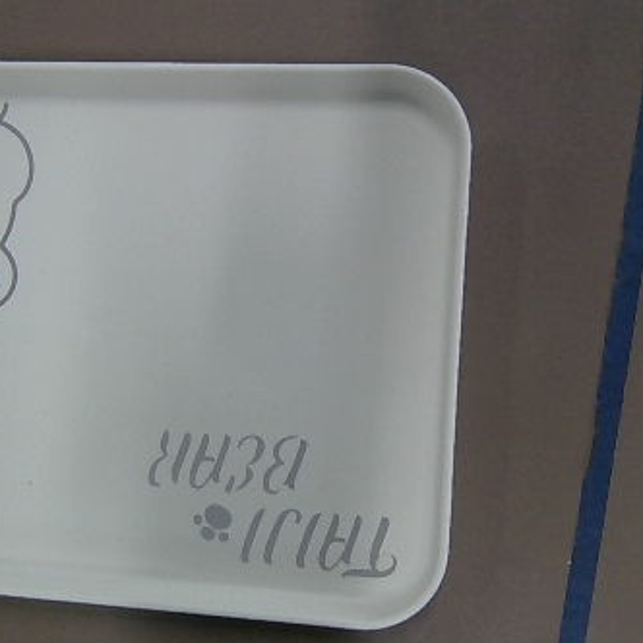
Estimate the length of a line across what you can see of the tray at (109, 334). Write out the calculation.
Real span ≈ 22.4 cm
Edges: (85, 603), (113, 65)
Apparent span = √((113 - 85)² + (603 - 65)²) = 539 px
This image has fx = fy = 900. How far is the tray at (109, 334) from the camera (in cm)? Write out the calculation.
Distance = focal length · real span / apparent span = 900 · 22.4 / 539 = 37.4 cm
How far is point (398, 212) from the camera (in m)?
0.36
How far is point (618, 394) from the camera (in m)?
0.35
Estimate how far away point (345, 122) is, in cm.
36.2
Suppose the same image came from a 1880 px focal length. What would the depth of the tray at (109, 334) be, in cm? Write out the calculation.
Distance = focal length · real span / apparent span = 1880 · 22.4 / 539 = 78.1 cm
